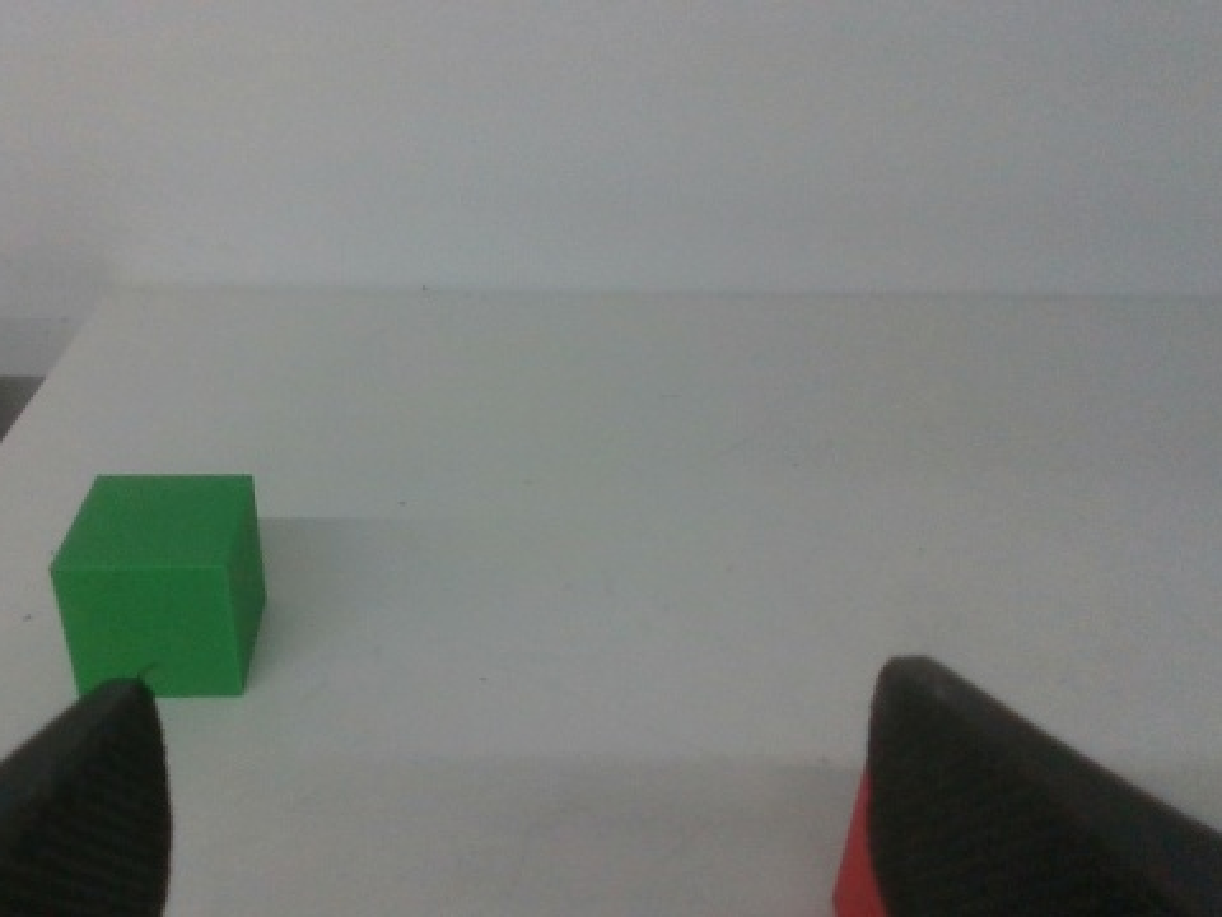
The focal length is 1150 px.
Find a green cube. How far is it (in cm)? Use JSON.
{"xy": [161, 584], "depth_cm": 34.1}
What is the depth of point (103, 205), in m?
0.62
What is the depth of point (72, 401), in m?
0.54
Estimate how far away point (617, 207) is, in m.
0.62
